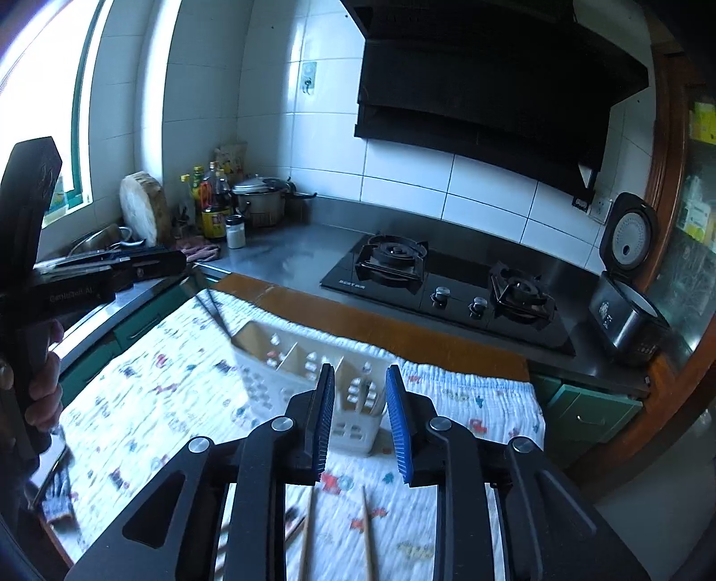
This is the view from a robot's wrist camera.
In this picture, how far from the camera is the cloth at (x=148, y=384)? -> 36.8cm
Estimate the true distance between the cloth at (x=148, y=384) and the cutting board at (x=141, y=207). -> 65.8cm
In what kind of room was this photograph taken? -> A domestic kitchen
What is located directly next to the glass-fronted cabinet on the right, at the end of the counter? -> A rice cooker with its lid open is next to the cabinet.
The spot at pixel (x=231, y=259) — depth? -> 79.7cm
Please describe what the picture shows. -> Black grippers are positioned over a patterned cloth bearing a pale perforated holder and several thin sticks, with a counter and appliances in the background.
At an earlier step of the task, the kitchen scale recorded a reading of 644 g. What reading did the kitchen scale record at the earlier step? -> 644 g
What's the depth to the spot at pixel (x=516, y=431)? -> 37.7cm
